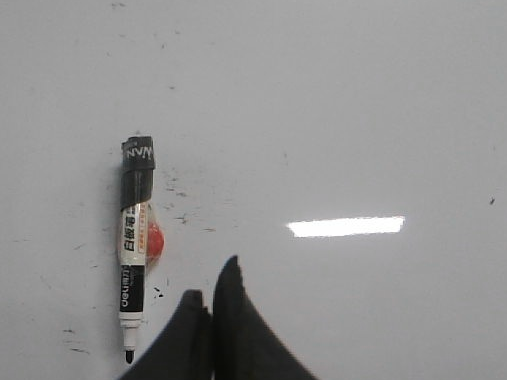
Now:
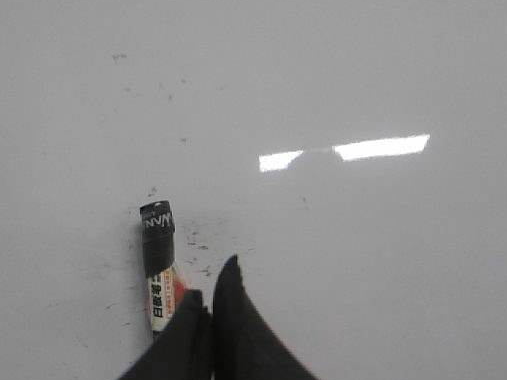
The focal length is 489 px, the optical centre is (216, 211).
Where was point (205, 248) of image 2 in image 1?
[183, 195]
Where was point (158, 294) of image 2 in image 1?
[131, 226]
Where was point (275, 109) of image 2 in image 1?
[263, 67]
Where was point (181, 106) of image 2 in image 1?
[173, 55]
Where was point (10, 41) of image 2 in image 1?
out of view
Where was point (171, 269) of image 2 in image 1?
[147, 205]
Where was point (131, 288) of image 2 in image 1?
[103, 229]
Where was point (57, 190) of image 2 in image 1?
[40, 124]
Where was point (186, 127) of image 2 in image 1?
[176, 75]
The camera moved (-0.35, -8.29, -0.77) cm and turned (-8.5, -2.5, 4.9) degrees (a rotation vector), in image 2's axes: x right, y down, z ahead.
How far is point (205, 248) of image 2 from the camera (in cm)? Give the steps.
In image 1: (183, 195)
Lens distortion: small
With the camera's turn undone = (183, 195) rotated by (8.5, 2.5, -4.9) degrees = (200, 124)
Disparity in y = 124 - 248 = -124 px
Pixels from centre = 124 - 211 = -87 px
Depth = (focal length * move down - pixels from centre * move ahead) / disparity = (489 * (-8.29) - (-87) * (-0.77)) / (-124) = (-4053.81 - 66.99) / (-124) = -4120.8 / (-124) = 33.2 cm
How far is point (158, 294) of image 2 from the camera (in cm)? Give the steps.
In image 1: (131, 226)
Lens distortion: small
With the camera's turn undone = (131, 226) rotated by (8.5, 2.5, -4.9) degrees = (151, 160)
Disparity in y = 160 - 294 = -134 px
Pixels from centre = 160 - 211 = -51 px
Depth = (focal length * move down - pixels from centre * move ahead) / disparity = (489 * (-8.29) - (-51) * (-0.77)) / (-134) = (-4053.81 - 39.27) / (-134) = -4093.08 / (-134) = 30.5 cm
